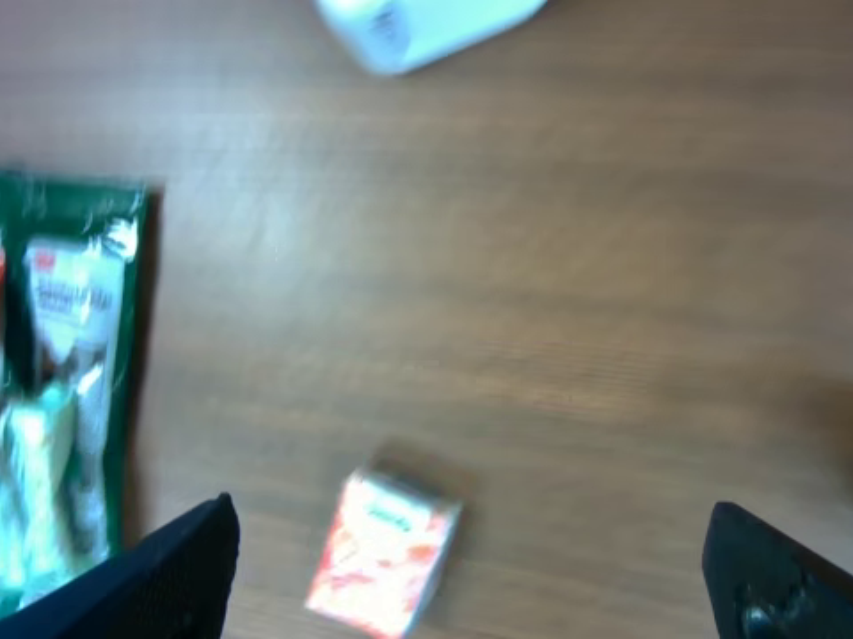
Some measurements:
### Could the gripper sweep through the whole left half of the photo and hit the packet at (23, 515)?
Yes.

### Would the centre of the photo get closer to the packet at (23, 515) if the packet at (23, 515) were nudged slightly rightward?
Yes.

